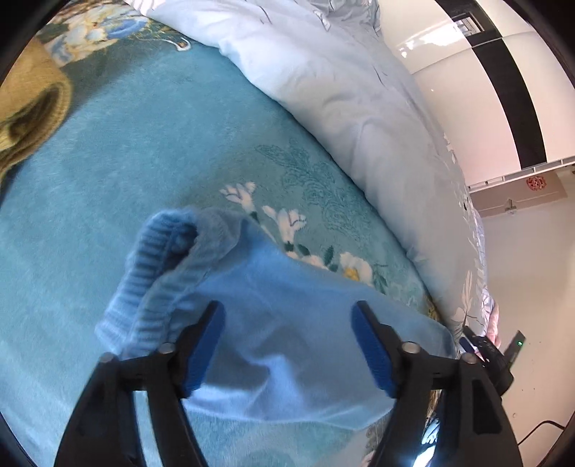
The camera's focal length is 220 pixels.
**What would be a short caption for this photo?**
Robot gripper above rumpled blue fabric

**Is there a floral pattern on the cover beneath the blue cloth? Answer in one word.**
Yes

**So how far away from us is the teal floral bedspread at 143,161 in this picture? In inches, please.**
5.9 in

**Tell me whether pixel 454,328 is closer to the camera than pixel 261,271. Return a boolean.**
False

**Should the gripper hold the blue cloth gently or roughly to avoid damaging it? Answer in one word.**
Gently

